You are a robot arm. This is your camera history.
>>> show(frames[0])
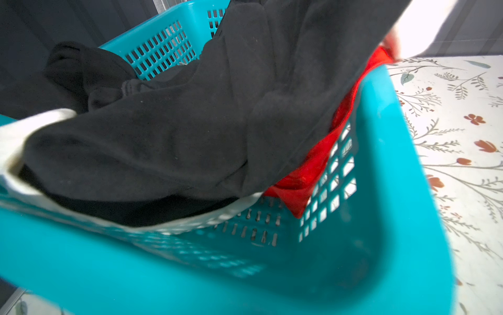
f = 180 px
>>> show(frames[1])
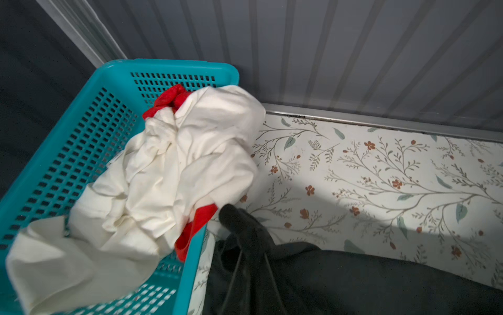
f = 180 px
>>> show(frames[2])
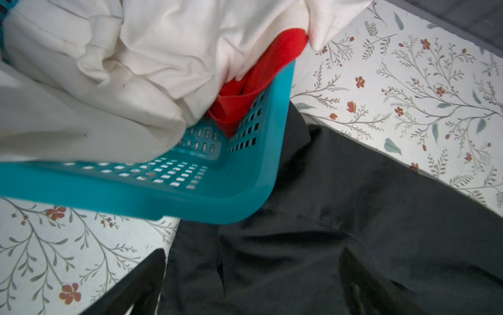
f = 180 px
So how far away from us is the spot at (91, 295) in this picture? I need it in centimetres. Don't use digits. Eighteen centimetres.
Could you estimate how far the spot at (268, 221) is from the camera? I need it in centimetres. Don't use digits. Twenty centimetres.
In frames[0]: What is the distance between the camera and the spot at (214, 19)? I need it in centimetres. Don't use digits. Thirty centimetres.
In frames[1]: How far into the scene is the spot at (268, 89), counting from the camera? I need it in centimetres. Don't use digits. Thirty-nine centimetres.
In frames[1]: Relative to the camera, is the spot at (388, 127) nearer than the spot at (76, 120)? No.
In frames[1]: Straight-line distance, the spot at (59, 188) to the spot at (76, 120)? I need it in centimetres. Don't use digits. Ten centimetres.
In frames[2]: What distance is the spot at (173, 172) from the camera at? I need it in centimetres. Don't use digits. Fourteen centimetres.
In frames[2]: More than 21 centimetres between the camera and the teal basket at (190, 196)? No.
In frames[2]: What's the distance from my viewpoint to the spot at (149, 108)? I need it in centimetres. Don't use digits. Seventeen centimetres.
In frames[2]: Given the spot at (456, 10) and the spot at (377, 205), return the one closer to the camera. The spot at (377, 205).
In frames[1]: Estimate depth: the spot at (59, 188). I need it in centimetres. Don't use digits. Twenty-six centimetres.
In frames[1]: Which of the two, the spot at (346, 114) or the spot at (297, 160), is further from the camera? The spot at (346, 114).
